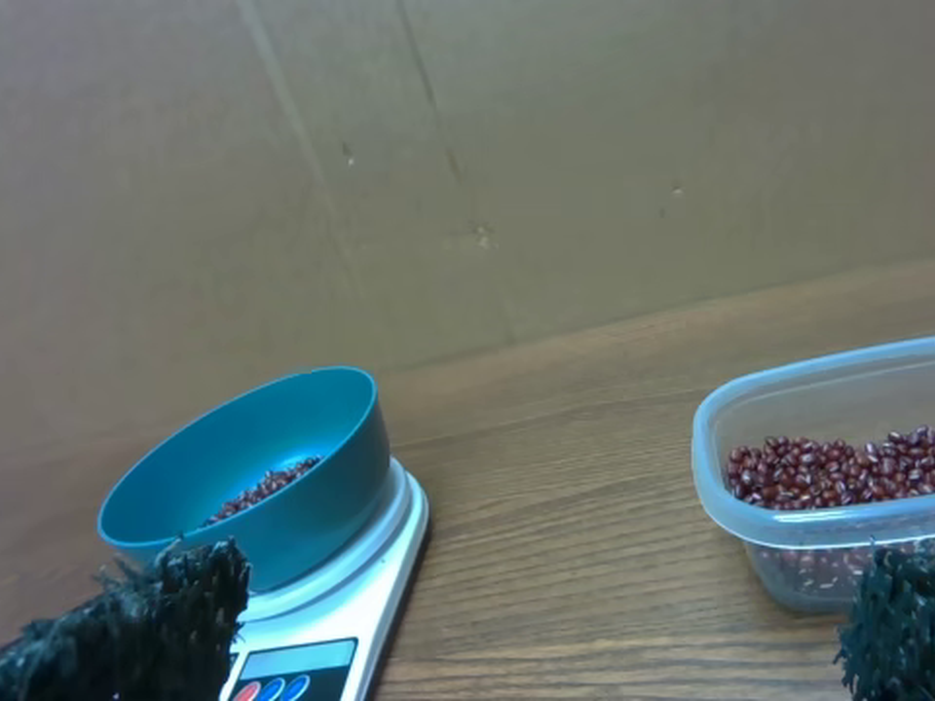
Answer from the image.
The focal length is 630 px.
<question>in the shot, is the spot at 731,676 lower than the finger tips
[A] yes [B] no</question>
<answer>A</answer>
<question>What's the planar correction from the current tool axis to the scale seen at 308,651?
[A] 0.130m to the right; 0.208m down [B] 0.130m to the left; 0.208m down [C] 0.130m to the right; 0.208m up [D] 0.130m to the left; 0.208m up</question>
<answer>B</answer>
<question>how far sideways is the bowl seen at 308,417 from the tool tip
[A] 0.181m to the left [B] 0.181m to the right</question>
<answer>A</answer>
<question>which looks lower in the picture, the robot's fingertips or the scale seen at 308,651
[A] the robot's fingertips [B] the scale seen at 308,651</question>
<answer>B</answer>
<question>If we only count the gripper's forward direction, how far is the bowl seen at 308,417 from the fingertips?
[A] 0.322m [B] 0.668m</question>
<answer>A</answer>
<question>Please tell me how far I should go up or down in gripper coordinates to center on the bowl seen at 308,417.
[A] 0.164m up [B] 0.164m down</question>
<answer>B</answer>
